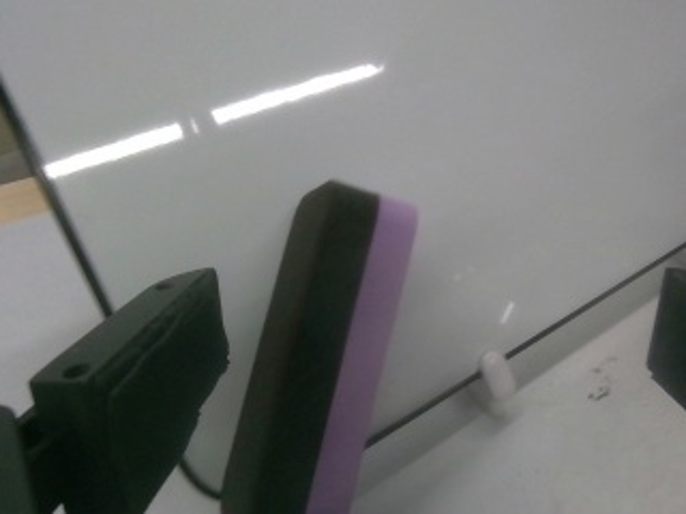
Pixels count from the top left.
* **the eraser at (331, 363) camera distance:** 12.4cm
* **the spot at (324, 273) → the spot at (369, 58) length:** 10.2cm
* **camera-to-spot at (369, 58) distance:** 18.3cm
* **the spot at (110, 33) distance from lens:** 15.6cm
